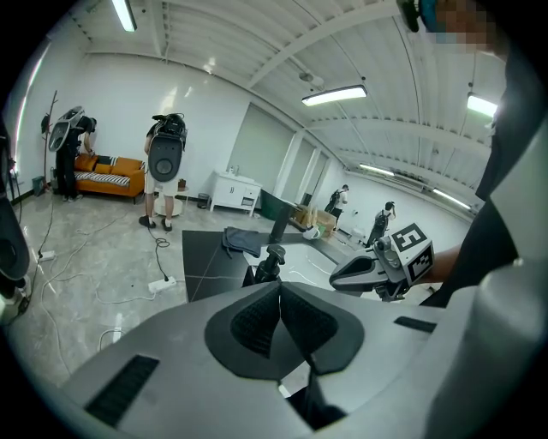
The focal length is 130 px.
From the lens, the surface at (354, 206) is about 4.57 metres away.
Depth-wise, of the surface at (354, 116) and the surface at (195, 227), the nearer is the surface at (195, 227).
The distance between the lens and the surface at (177, 225) is 1.59 metres.
The surface at (329, 163) sits 4.36 metres from the camera.
